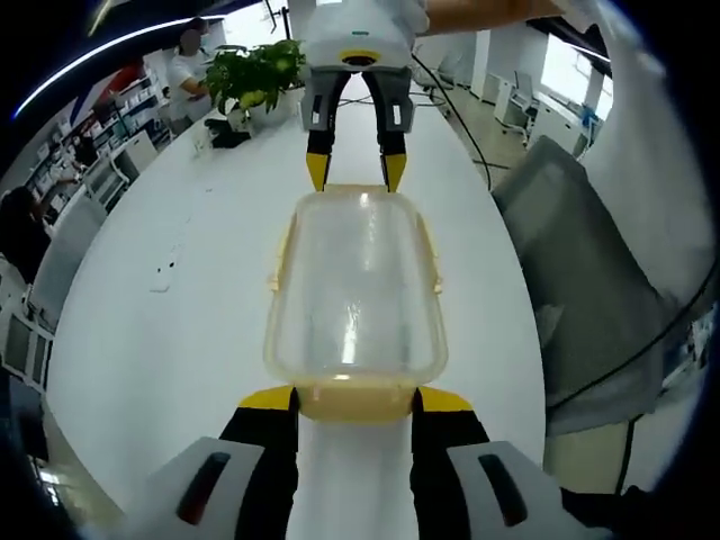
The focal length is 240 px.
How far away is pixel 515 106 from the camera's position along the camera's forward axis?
201.3cm

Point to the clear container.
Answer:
(356,302)

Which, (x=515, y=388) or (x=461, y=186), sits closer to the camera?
(x=515, y=388)

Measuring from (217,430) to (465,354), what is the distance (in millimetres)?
311

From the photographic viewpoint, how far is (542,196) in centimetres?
31.8

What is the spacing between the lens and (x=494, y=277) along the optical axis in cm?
30.1

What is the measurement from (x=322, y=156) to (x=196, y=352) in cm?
28.7

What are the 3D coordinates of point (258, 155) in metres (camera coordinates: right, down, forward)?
(-0.249, -0.309, 0.506)

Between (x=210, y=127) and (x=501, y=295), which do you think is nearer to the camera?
(x=501, y=295)

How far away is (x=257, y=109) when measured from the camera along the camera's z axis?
547 mm

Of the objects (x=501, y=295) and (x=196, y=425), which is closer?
(x=196, y=425)

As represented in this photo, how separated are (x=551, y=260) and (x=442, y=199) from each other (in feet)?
0.864

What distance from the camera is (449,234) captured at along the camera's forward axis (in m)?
0.343

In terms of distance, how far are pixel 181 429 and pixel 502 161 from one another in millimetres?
2740

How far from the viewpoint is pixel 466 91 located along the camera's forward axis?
3376 millimetres

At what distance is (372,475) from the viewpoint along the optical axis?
0.185m

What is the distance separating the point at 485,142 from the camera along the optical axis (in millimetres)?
2064

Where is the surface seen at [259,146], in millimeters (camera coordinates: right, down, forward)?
(-265, -357, 536)
